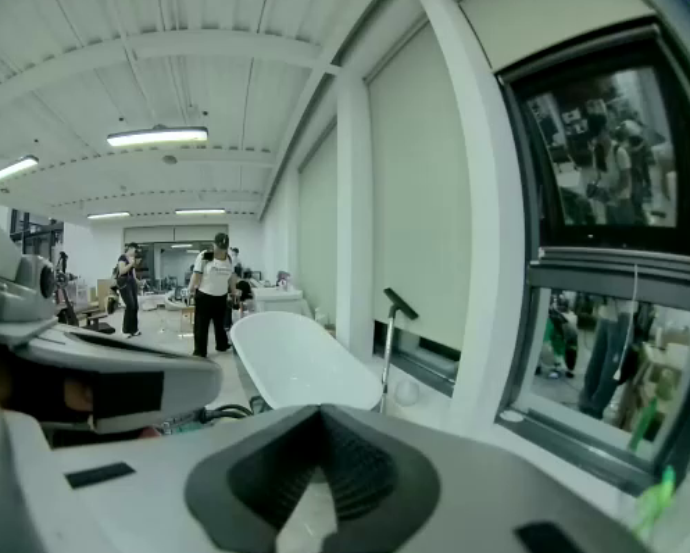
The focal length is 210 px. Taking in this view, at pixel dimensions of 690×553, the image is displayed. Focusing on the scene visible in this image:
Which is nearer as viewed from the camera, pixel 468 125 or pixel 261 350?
pixel 468 125

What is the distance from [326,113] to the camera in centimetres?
180.3

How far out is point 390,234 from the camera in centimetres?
123.0

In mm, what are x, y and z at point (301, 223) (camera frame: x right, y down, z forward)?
(-584, -746, 2829)

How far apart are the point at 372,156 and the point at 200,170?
3356mm

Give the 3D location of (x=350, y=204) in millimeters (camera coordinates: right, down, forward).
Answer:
(40, -459, 1327)

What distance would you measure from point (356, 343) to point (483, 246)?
3.300 ft

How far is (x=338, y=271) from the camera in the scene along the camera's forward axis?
4.833ft

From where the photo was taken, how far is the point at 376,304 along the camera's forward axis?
52.76 inches

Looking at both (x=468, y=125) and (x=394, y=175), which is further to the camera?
(x=394, y=175)

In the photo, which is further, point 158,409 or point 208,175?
point 208,175

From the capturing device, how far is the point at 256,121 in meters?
2.136

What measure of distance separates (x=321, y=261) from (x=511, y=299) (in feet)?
5.963

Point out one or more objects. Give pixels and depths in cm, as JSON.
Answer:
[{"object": "white bathtub", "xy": [301, 363], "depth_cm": 147.1}]

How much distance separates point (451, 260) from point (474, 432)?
66.9cm

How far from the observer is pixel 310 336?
1.567 meters

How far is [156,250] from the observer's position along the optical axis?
405.4 centimetres

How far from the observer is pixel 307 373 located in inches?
55.52
